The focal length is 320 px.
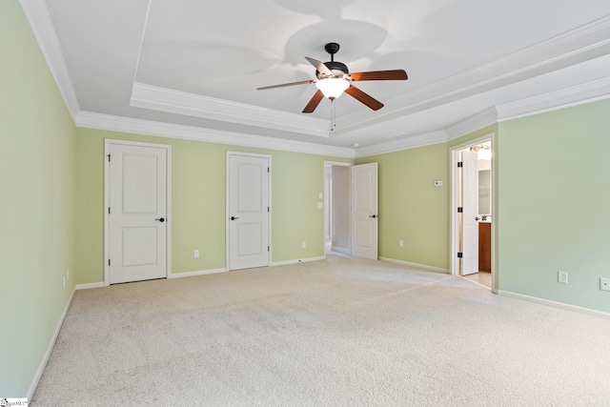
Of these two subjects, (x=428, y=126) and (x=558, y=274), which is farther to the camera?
(x=428, y=126)

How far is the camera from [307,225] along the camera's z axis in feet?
21.6

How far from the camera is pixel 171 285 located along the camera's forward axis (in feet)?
15.1

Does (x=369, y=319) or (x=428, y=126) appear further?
(x=428, y=126)

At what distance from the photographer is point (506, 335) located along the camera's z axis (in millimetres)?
2893

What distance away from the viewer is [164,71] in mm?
3580

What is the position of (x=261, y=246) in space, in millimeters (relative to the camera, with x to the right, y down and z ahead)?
(-799, 790, 5953)

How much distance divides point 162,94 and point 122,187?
4.92 feet

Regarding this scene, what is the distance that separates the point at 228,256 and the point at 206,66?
3221 mm

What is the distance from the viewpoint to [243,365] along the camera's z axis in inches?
92.7

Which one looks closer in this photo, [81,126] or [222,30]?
[222,30]

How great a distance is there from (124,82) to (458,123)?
14.8 feet

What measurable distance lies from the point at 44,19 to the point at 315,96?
2.15 m

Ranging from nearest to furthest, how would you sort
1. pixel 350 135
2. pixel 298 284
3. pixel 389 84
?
pixel 389 84
pixel 298 284
pixel 350 135

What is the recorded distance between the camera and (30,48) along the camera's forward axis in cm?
204

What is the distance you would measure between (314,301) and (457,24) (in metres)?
3.13

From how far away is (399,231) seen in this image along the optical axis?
627cm

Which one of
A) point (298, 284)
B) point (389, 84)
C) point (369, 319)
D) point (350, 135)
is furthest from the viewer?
point (350, 135)

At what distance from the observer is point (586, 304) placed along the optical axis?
3.44 m

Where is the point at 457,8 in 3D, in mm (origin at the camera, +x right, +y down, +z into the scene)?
(1152, -1480, 2449)

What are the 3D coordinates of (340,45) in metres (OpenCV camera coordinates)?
(0.33, -1.48, 3.02)

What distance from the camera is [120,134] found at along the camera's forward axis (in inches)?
185

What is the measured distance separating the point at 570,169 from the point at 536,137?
1.71 feet
